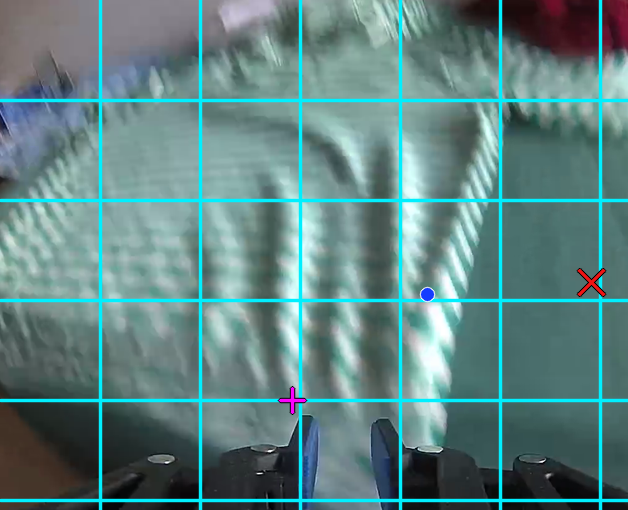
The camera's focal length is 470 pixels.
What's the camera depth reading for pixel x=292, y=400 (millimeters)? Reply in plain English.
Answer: Its depth is about 202 millimetres.
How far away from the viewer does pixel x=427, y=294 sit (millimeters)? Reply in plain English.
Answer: It's 228 millimetres away.
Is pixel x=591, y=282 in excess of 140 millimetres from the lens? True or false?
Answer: True
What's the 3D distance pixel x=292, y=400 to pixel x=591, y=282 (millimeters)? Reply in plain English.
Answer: I'd say 165 millimetres.
